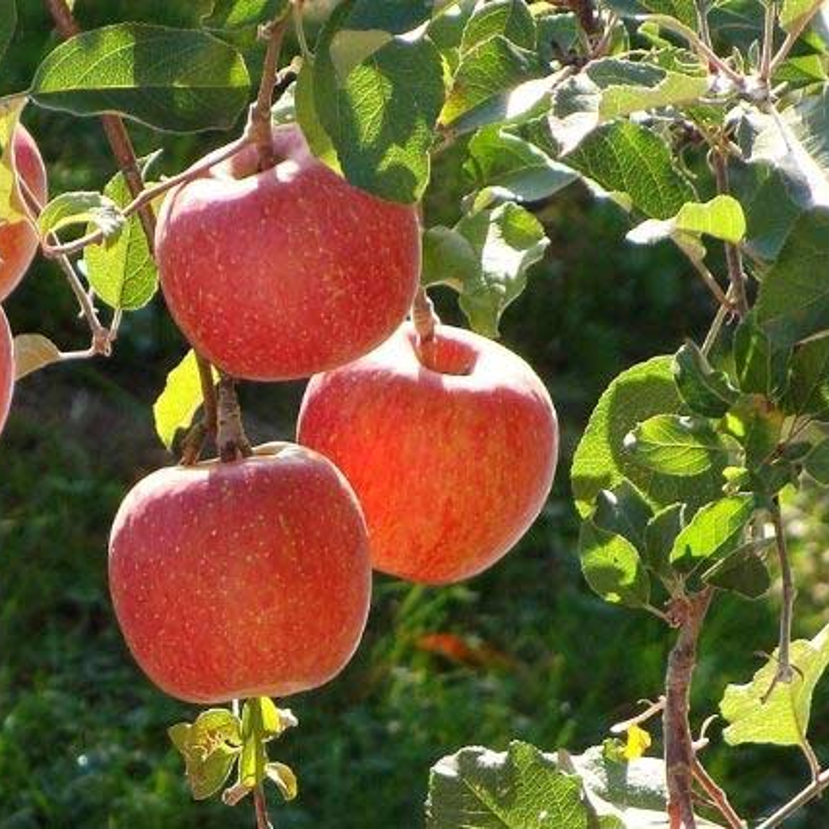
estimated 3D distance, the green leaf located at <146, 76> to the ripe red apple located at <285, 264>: 126 mm
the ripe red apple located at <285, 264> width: 87 mm
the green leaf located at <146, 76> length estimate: 64 mm
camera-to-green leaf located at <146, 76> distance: 1085 mm
